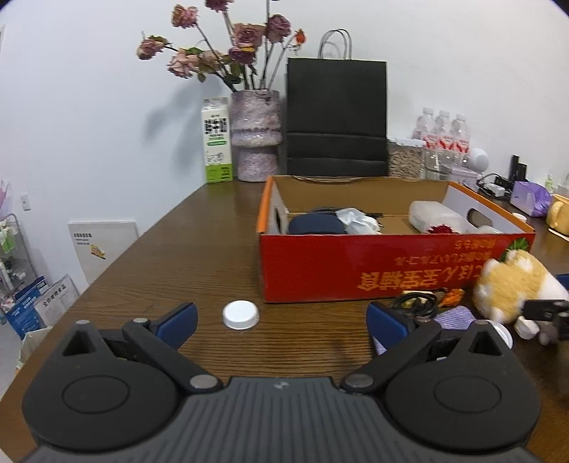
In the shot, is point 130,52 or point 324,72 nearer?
point 324,72

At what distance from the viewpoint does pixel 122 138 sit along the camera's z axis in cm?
76.0

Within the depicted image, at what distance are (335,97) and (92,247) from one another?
1106 millimetres

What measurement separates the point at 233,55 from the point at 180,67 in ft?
0.398

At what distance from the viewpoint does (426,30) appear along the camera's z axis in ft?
1.760

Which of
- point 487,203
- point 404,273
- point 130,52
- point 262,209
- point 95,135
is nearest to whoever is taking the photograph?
point 404,273

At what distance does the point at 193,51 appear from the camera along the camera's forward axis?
501 millimetres

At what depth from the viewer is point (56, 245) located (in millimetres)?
985

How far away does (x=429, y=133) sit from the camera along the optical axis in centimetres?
64.9

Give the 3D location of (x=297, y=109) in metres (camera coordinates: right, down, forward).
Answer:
(0.035, -0.318, 0.603)

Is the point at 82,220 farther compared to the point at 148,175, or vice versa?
the point at 82,220

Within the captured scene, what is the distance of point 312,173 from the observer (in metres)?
0.660

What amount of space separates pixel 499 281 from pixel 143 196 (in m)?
0.981

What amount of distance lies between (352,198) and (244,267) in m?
0.226

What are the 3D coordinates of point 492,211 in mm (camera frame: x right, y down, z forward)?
(306, -38, 298)

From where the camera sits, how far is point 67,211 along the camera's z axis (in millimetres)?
897

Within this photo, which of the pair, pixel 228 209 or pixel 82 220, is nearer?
pixel 228 209

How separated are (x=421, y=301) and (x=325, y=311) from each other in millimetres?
88

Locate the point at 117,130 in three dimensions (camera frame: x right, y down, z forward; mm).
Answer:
(-584, -379, 747)

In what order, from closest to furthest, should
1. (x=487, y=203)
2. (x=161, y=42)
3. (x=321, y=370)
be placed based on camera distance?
(x=321, y=370)
(x=487, y=203)
(x=161, y=42)

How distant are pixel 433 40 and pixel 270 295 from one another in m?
0.871

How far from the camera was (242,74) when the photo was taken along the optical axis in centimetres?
55.3

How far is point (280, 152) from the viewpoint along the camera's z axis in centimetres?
69.1
